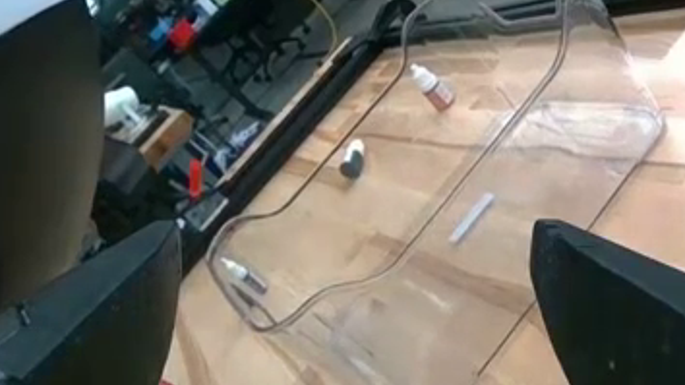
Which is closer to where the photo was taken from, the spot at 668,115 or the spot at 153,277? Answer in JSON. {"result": "spot at 153,277"}
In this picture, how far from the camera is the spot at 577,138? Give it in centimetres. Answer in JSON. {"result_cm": 40.8}
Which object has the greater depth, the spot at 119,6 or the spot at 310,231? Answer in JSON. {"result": "spot at 119,6"}
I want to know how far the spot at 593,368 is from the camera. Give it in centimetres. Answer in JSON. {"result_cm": 9.8}
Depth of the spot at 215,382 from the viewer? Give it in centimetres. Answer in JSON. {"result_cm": 52.8}
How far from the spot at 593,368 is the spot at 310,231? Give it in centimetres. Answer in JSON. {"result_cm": 50.8}
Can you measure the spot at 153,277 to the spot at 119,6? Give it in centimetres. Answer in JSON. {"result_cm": 432.5}
